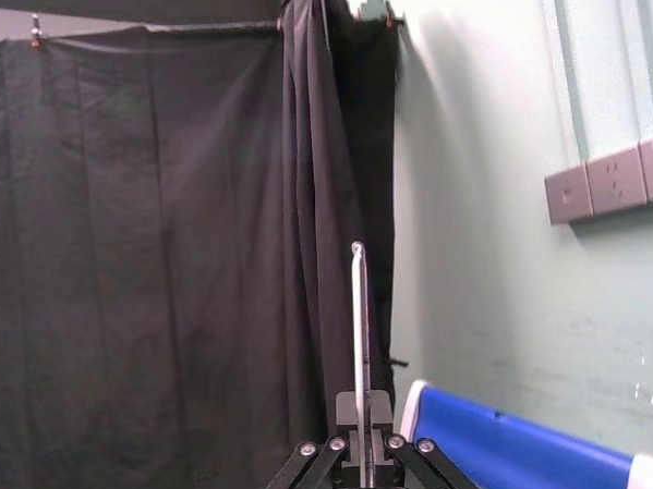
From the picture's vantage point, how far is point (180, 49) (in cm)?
125.0

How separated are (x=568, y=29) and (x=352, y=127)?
2.011ft

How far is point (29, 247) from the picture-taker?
1.14 meters

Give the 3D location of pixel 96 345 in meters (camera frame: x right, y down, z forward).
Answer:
(-0.598, 0.265, 1.121)

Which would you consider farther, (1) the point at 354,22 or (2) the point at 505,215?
(1) the point at 354,22

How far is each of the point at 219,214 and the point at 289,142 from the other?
27.9cm

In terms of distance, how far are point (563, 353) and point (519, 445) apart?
50.2 centimetres

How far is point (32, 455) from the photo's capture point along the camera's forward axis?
42.19 inches

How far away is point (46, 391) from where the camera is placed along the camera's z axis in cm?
109.4

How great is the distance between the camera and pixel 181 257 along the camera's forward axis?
1.17 m

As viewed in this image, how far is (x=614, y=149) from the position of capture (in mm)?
666

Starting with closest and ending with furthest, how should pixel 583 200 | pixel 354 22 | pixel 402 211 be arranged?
pixel 583 200, pixel 354 22, pixel 402 211

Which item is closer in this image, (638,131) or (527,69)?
(638,131)

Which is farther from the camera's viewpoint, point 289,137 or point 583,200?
point 289,137

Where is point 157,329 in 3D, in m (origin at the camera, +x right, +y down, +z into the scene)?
(-0.448, 0.226, 1.143)

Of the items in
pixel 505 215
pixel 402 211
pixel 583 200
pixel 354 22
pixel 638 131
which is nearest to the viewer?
pixel 638 131

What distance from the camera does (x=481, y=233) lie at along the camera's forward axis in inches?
39.15

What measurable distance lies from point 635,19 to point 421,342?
3.021ft

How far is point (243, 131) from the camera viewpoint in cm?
124.1

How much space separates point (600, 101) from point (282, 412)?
0.95 m

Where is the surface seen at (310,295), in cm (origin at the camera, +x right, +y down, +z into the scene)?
(-3.8, 12.1, 101.3)

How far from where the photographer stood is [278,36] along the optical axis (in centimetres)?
130.1

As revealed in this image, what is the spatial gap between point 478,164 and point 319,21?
52.3 centimetres
